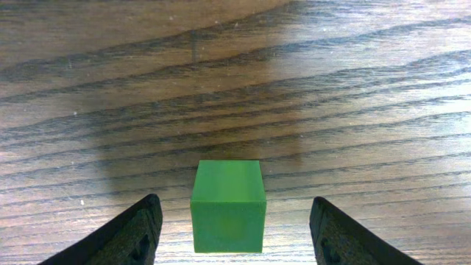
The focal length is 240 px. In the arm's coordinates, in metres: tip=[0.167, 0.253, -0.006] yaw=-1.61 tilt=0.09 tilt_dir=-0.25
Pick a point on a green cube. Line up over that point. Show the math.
Green cube: at (229, 210)
Going straight down, the gripper lands at: (235, 209)
Offset right in the image ≈ -0.002 m
Offset up in the image ≈ 0.012 m
Image right, in the arm's axes = (cos(yaw), sin(yaw)) = (cos(-1.61), sin(-1.61)) = (-0.039, -0.999)
Image up, in the arm's axes = (-sin(yaw), cos(yaw)) = (0.999, -0.039)
Move = offset right × image right + offset up × image up = -0.002 × (-0.039, -0.999) + 0.012 × (0.999, -0.039) = (0.012, 0.002) m
New position = tip + move = (0.167, 0.253) + (0.012, 0.002) = (0.179, 0.255) m
Length of the move = √(0.012² + 0.002²) = 0.012 m
Lined up before the move (within 0.02 m)? 0.012 < 0.02, so yes
